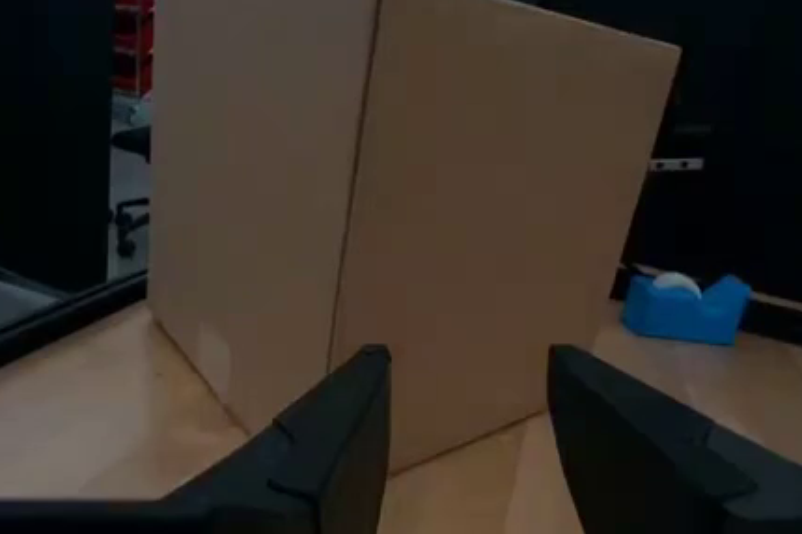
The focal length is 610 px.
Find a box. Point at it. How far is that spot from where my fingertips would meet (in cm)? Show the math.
Where the fingertips would meet: at (467, 373), depth ≈ 11.0 cm
Box: at (409, 122), depth ≈ 25.3 cm
Forward = object depth − fingertip depth = 25.3 − 11.0 = 14.3 cm
Right of the fingertips ≈ -1.1 cm
Down from the fingertips ≈ -8.0 cm
Total distance = √(forward² + right² + down²) = √(14.3² + (-1.1)² + (-8.0)²) = 16.4 cm
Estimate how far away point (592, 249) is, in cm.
39.7
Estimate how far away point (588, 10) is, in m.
0.892
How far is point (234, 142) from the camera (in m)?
0.323
